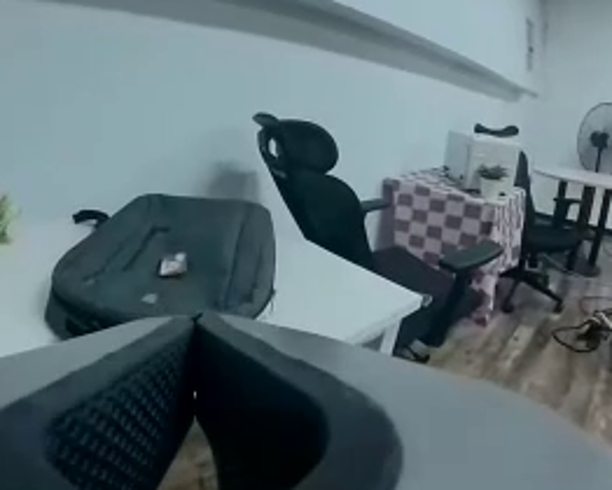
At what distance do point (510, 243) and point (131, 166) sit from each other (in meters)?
1.966

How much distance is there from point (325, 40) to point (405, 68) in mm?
684

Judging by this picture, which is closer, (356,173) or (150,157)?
(150,157)

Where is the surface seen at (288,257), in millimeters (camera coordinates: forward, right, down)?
(756, -35, 27)

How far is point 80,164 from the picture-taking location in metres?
0.828

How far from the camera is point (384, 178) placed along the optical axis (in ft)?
6.395

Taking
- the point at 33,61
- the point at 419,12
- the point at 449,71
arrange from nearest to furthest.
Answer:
the point at 33,61
the point at 419,12
the point at 449,71

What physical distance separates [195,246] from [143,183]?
51.1 centimetres

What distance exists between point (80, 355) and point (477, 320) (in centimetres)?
188.1

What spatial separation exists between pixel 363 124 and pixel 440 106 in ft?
2.920

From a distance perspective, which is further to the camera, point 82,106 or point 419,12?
point 419,12

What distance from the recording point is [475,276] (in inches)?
67.17

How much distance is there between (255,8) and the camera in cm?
104.0

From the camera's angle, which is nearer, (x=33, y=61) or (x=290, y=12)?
(x=33, y=61)

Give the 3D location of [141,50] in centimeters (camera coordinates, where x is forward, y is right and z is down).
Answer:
(82.1, -45.6, -54.9)

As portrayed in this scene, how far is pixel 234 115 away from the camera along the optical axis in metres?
1.137

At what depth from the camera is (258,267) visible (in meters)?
0.553

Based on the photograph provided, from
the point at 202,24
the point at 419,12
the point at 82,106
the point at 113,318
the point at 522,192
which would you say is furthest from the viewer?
the point at 522,192

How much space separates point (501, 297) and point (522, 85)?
2.210m

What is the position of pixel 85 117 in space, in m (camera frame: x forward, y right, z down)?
(0.785, -0.594, -0.327)

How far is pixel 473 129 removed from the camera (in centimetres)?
277.2

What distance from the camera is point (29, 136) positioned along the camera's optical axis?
0.696 m

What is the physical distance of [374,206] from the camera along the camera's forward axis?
1.581 meters
